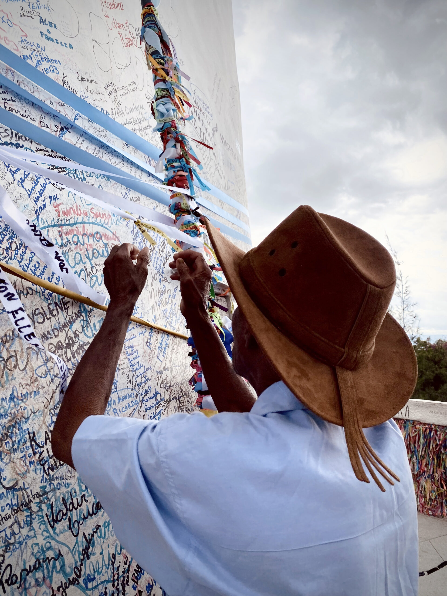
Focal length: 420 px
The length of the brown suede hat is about thirty-eight centimetres.
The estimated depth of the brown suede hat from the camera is fifty-six centimetres.
